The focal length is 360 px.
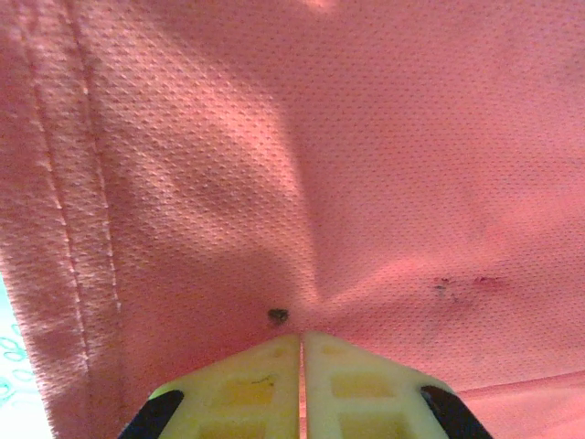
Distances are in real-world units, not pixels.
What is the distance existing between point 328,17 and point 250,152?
2.9 centimetres

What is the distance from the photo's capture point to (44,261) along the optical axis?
0.072 metres

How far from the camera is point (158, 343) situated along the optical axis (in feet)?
0.292

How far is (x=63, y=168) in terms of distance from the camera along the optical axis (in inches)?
2.67

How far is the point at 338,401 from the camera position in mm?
60

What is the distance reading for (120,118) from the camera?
67mm

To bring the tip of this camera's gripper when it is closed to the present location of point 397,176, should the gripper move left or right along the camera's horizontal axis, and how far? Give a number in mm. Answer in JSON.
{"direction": "right", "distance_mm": 21}

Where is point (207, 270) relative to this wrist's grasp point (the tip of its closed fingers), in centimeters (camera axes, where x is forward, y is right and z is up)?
(-1.2, -2.2, 2.3)

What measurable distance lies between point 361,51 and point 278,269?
0.050 m

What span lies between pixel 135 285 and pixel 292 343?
38mm

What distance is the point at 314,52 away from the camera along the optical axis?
0.069m

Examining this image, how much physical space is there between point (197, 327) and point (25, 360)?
0.051 m

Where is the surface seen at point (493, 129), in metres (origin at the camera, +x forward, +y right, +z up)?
(0.082, 0.046, 0.021)

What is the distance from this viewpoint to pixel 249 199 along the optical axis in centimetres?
7.6

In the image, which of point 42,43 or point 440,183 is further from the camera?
point 440,183

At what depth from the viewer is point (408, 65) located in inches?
2.88

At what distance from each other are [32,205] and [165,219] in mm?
25

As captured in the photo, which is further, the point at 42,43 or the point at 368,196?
the point at 368,196

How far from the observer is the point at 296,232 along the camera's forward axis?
0.080 m

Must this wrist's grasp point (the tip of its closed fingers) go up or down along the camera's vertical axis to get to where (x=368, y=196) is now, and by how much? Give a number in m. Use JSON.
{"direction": "up", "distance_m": 0.040}

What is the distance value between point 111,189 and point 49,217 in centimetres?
1.3

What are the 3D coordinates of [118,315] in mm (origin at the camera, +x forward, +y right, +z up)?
(82, -41, -22)

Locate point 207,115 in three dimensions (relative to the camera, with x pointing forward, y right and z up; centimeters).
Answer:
(6.9, -1.7, 2.0)

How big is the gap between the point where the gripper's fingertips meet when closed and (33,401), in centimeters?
7.9
